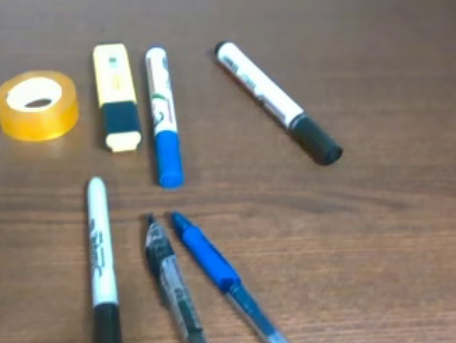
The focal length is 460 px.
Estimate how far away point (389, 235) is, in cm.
26.1
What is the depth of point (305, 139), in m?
0.298
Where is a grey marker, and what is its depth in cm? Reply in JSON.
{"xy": [160, 252], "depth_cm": 23.9}
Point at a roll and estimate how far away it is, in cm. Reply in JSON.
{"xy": [35, 98], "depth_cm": 30.7}
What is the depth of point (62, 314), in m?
0.225
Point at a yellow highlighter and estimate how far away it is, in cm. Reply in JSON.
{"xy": [116, 95], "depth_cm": 31.0}
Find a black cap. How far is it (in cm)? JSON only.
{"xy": [307, 132], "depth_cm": 29.8}
